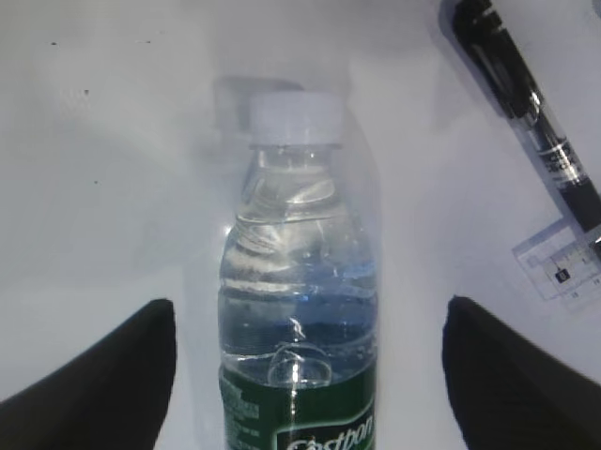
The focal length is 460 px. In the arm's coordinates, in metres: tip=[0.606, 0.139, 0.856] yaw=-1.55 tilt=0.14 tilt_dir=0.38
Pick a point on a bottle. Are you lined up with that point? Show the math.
Bottle: at (299, 299)
Where the gripper would land: (312, 283)
Offset right in the image: about -0.004 m
Offset up in the image: about -0.006 m
Image right, in the arm's axes = (cos(yaw), sin(yaw)) = (cos(-1.55), sin(-1.55)) = (0.021, -1.000)
Image up, in the arm's axes = (-sin(yaw), cos(yaw)) = (1.000, 0.021)
Move = offset right * image right + offset up * image up = -0.004 * (0.021, -1.000) + (-0.006) * (1.000, 0.021) = (-0.006, 0.004) m
New position = tip + move = (0.606, 0.139) + (-0.006, 0.004) = (0.600, 0.143) m
Length of the move = sqrt((-0.006)^2 + 0.004^2) = 0.007 m
Lined up (within 0.02 m)? 0.007 < 0.02, so yes
